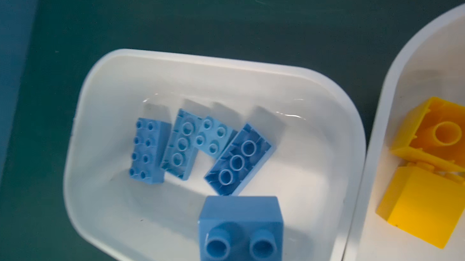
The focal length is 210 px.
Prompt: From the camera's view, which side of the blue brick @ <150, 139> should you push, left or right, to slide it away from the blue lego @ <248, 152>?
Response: right

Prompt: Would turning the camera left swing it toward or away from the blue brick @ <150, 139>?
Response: toward

